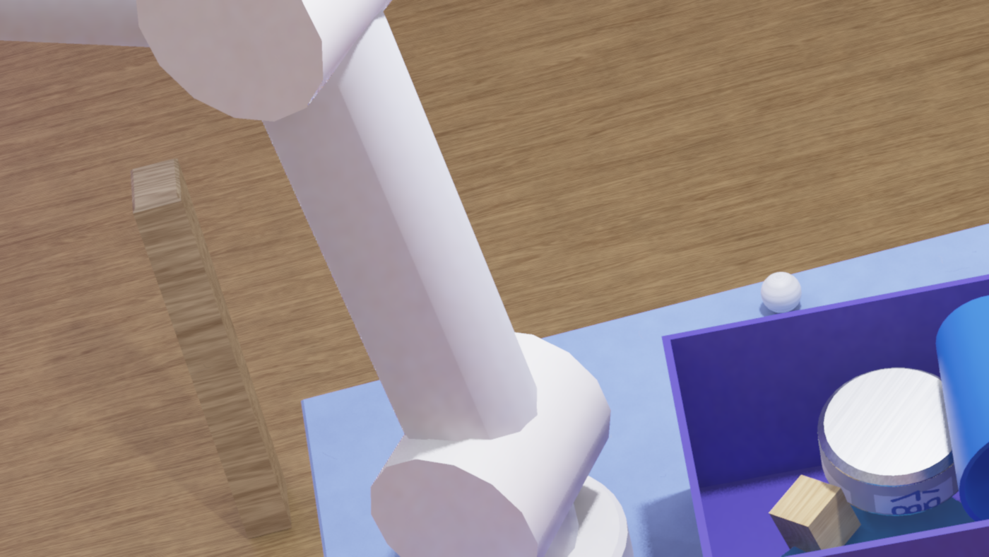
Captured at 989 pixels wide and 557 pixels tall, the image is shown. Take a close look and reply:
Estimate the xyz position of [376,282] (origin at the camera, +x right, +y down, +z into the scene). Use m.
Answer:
(-0.061, 0.002, 1.202)

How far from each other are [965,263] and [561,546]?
14.86 inches

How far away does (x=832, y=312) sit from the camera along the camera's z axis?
1.327 meters

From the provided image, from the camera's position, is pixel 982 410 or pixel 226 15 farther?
pixel 982 410

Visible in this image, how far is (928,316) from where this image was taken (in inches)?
52.46

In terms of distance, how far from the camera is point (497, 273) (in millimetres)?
3202

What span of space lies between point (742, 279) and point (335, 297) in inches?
22.47

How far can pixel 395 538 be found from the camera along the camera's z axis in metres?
1.303

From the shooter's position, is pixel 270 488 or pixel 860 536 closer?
pixel 860 536

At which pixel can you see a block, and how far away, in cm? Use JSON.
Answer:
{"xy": [814, 516], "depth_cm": 127.8}

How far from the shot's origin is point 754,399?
1362 mm

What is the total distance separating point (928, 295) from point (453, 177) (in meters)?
2.117

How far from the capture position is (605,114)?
346.8 centimetres

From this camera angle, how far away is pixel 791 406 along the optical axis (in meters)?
1.367

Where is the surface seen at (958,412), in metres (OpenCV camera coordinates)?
(0.245, 0.071, 1.221)

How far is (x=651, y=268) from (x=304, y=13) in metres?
2.087

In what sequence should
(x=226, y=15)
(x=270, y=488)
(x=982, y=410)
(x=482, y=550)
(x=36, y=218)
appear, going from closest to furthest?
(x=226, y=15) → (x=982, y=410) → (x=482, y=550) → (x=270, y=488) → (x=36, y=218)

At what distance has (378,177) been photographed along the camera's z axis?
3.833 feet
